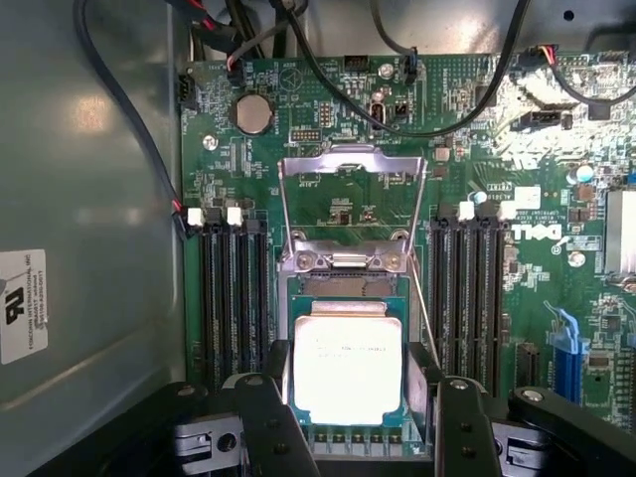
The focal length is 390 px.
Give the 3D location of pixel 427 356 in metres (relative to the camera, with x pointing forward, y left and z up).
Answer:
(0.134, -0.038, -0.039)

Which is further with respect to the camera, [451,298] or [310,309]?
[451,298]

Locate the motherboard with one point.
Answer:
(327,100)

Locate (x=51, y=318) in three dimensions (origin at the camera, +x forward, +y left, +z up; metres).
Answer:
(0.120, 0.083, -0.023)

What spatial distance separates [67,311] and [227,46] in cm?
13.6

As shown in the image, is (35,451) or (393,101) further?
(393,101)

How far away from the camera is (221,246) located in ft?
0.691

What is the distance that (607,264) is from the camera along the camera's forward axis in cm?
20.2

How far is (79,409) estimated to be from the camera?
13.5 cm

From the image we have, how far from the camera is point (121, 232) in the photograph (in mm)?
160

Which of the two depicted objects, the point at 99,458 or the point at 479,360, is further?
the point at 479,360

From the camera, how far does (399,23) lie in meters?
0.217

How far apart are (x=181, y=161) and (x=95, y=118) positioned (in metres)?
0.075

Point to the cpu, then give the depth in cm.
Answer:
[348,365], 14.1 cm

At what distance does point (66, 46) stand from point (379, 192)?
147 mm

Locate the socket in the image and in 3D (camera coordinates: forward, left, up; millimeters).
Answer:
(348, 284), at (207, -16, -22)

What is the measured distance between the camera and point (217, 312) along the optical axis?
0.217 m

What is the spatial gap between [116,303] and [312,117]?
0.131m

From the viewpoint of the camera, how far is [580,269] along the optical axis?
206mm

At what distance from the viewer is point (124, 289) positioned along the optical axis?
16.3 centimetres
